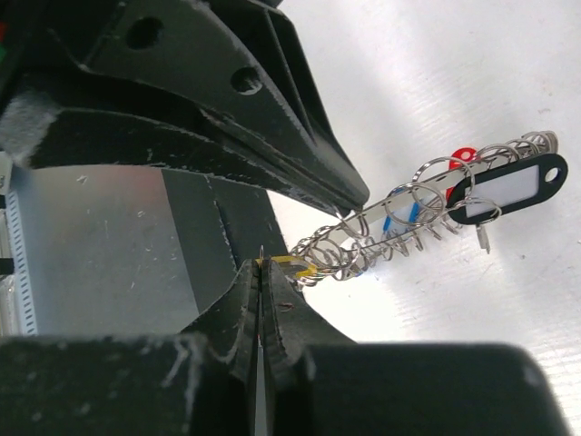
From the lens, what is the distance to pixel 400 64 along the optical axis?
1.104 feet

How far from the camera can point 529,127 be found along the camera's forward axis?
28.6 centimetres

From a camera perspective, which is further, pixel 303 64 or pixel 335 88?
pixel 335 88

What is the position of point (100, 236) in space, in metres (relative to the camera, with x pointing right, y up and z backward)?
(-0.260, -0.025, -0.518)

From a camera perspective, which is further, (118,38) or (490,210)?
(490,210)

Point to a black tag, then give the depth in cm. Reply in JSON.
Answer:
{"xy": [508, 186], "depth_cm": 15.6}

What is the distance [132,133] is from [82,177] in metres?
0.53

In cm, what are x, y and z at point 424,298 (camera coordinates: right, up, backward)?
(10.3, -6.2, -30.9)

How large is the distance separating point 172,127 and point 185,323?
0.37 meters

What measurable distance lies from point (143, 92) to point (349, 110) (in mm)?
284

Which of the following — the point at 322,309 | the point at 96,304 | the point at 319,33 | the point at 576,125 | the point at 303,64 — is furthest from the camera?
the point at 96,304

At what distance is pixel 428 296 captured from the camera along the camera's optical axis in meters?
0.31

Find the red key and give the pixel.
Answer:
(462, 154)

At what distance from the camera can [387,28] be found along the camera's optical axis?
0.34 meters

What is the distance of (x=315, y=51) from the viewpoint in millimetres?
378

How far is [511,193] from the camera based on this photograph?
0.16m

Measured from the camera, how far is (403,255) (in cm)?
31.8

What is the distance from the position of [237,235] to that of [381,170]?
160 mm

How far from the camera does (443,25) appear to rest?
0.32 m
